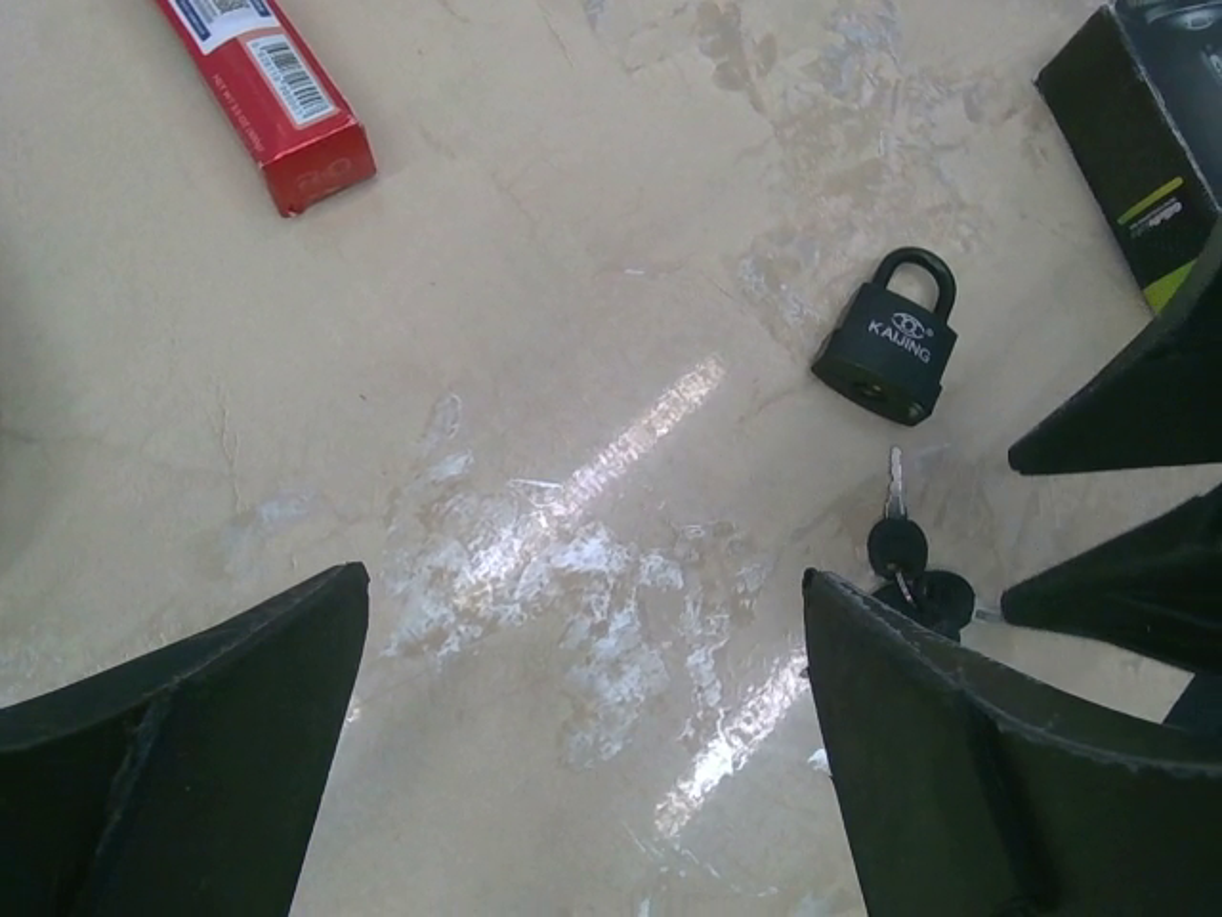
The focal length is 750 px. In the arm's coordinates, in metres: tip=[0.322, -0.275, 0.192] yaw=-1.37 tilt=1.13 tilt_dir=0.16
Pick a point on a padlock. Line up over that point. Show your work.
Padlock: pixel (884, 358)
Going straight down, the gripper lands at: (565, 637)
Error right in the image ~ 0.141 m
Error up in the image ~ 0.122 m
Image right, in the arm's axes = (cos(yaw), sin(yaw)) = (cos(-1.37), sin(-1.37)) = (0.199, -0.980)
Image up, in the arm's axes = (-sin(yaw), cos(yaw)) = (0.980, 0.199)
Move = error right * image right + error up * image up = 0.141 * (0.199, -0.980) + 0.122 * (0.980, 0.199) = (0.148, -0.114) m
Goal = tip + move = (0.322, -0.275) + (0.148, -0.114) = (0.470, -0.389) m
Length of the move = sqrt(0.148**2 + (-0.114)**2) = 0.187 m
Lined up before the move (within 0.02 m)? 0.187 >= 0.02, so no
